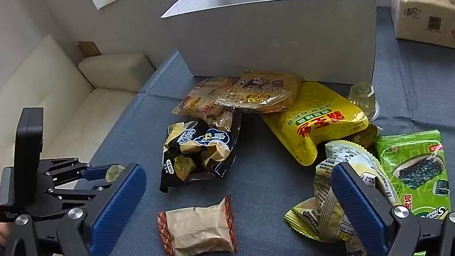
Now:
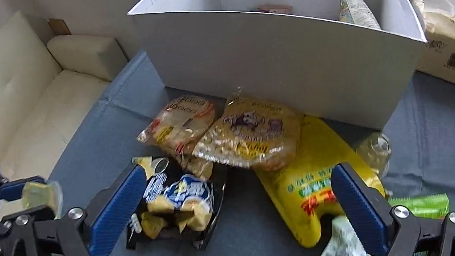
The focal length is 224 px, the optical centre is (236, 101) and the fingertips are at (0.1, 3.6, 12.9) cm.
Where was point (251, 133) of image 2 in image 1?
[259, 89]
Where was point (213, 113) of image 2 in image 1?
[231, 84]
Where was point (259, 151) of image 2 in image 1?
[264, 98]
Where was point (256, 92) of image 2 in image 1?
[264, 68]
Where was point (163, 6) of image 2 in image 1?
[187, 13]
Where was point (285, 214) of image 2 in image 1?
[287, 144]
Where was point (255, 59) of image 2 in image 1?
[258, 38]
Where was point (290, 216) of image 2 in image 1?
[291, 144]
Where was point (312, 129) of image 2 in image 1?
[309, 87]
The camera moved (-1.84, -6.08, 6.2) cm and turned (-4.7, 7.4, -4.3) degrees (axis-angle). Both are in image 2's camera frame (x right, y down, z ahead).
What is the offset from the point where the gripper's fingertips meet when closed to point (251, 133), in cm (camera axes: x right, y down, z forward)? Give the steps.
Match in image 1: (259, 89)
Lens distortion: small
Without the rotation = (259, 89) rotated by (4.7, -7.4, 4.3) degrees = (232, 71)
Disparity in y = 71 - 133 = -62 px
Pixels from centre = 71 - 101 = -30 px
Depth = (focal length * move down - pixels from centre * move ahead) / disparity = (224 * (-6.08) - (-30) * 6.2) / (-62) = (-1361.92 - (-186)) / (-62) = -1175.92 / (-62) = 19.0 cm
Right of the camera = (x - centre x) * depth / focal length = (251 - 236) * 19.0 / 224 = 1.3 cm
Down from the camera = (y - centre y) * depth / focal length = (133 - 101) * 19.0 / 224 = 2.7 cm
Offset = (right, down, depth) - fingertips = (1.3, 2.7, 19.0) - (0.1, 3.6, 12.9) = (1.2, -0.9, 6.1) cm
Between the fingers? no
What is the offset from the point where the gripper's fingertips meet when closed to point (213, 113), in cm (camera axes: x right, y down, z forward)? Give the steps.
Match in image 1: (231, 84)
Lens distortion: small
Without the rotation = (231, 84) rotated by (4.7, -7.4, 4.3) degrees = (204, 64)
Disparity in y = 64 - 113 = -49 px
Pixels from centre = 64 - 101 = -37 px
Depth = (focal length * move down - pixels from centre * move ahead) / disparity = (224 * (-6.08) - (-37) * 6.2) / (-49) = (-1361.92 - (-229.4)) / (-49) = -1132.52 / (-49) = 23.1 cm
Right of the camera = (x - centre x) * depth / focal length = (213 - 236) * 23.1 / 224 = -2.4 cm
Down from the camera = (y - centre y) * depth / focal length = (113 - 101) * 23.1 / 224 = 1.2 cm
Offset = (right, down, depth) - fingertips = (-2.4, 1.2, 23.1) - (0.1, 3.6, 12.9) = (-2.5, -2.4, 10.2) cm
Between the fingers? no
